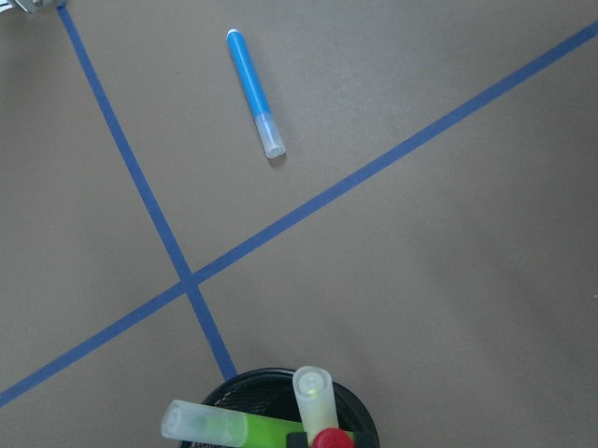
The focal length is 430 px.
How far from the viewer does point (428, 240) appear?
0.296 metres

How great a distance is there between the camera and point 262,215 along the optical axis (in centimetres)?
33.1

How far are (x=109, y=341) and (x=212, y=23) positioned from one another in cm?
29.6

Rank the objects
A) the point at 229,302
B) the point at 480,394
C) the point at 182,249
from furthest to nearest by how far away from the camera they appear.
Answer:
the point at 182,249, the point at 229,302, the point at 480,394

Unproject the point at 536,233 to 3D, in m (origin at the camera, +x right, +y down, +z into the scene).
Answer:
(0.154, 0.005, 0.281)

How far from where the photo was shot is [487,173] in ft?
0.992

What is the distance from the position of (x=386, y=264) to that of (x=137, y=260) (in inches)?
7.59

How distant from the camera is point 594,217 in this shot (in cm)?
27.6

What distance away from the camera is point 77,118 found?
0.408m

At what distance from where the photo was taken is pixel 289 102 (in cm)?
36.0

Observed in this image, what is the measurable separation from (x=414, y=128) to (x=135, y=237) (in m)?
0.236

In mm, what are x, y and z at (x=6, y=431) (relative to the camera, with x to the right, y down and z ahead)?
(-219, 154, 321)

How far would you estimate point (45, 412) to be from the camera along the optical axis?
12.56 inches

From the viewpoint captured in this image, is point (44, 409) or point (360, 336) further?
point (44, 409)

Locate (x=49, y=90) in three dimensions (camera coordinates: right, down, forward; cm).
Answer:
(-24.7, -13.5, 42.9)

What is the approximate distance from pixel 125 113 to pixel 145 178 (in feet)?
0.246

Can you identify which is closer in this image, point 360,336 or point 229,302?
point 360,336

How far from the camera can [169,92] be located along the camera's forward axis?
39.2cm

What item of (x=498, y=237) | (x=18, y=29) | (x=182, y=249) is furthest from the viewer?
(x=18, y=29)

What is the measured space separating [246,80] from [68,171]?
180mm

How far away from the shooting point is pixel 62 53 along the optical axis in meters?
0.443

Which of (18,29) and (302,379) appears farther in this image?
(18,29)

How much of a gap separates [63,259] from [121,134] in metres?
0.120
